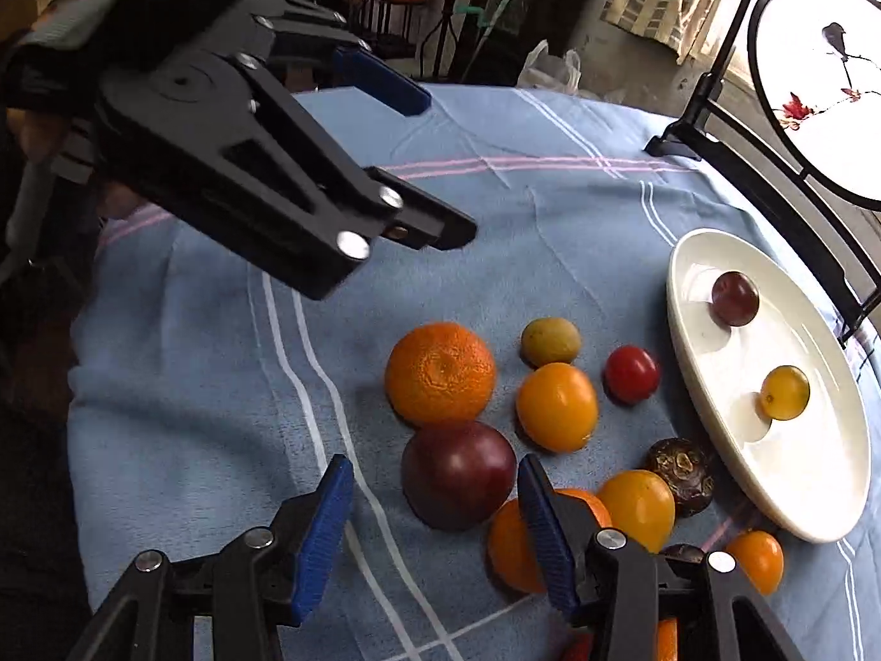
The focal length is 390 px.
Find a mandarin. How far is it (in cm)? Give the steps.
Position in the image: (439, 373)
Opposite edges: (384, 381), (495, 365)
Apparent span = √((495 − 384)² + (381 − 365)²) = 112 px
Real span ≈ 4.5 cm
Depth = focal length × real span ÷ apparent span = 390 × 4.5 ÷ 112 = 15.7 cm
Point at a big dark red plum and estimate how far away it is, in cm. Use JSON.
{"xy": [457, 472], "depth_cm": 12.3}
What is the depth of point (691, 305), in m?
0.231
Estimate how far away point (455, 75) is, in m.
1.488
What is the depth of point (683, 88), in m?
0.848
